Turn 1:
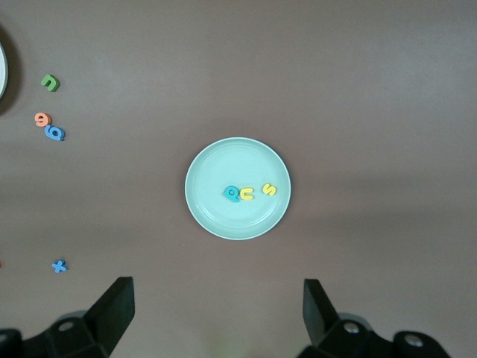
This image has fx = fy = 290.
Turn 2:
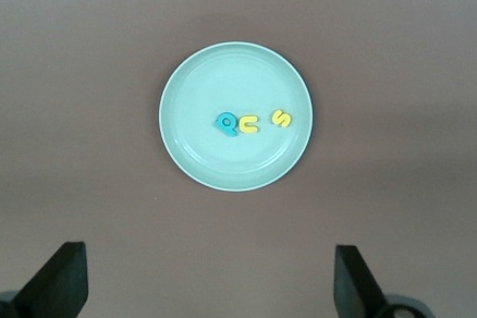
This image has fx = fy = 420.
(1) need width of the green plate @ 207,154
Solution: about 20.0 cm
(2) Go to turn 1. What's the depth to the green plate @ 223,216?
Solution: about 57.3 cm
